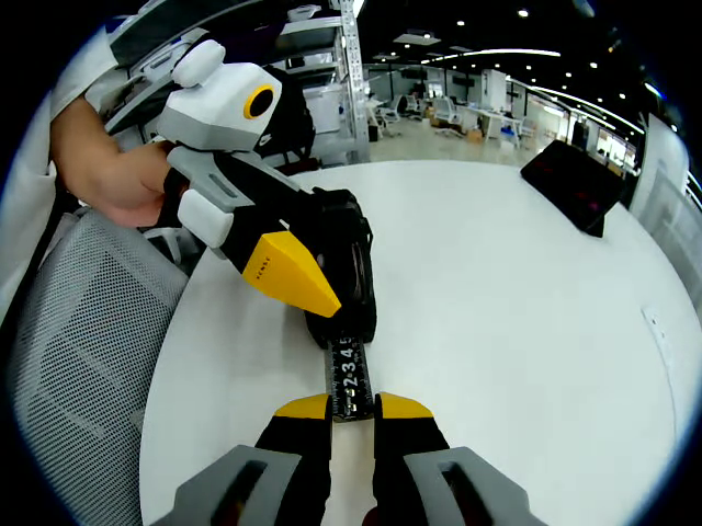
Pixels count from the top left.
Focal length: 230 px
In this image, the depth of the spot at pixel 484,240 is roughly 23.2 cm.
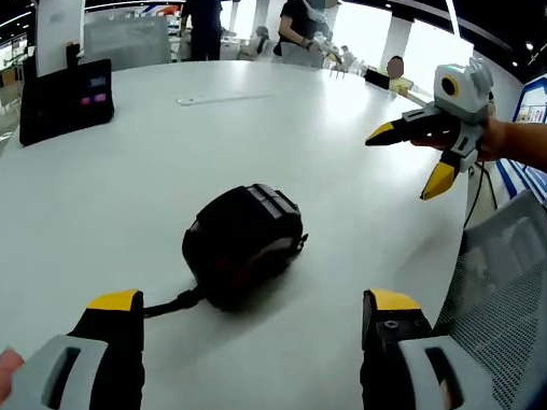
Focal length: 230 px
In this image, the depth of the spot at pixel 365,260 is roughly 23.5 cm.
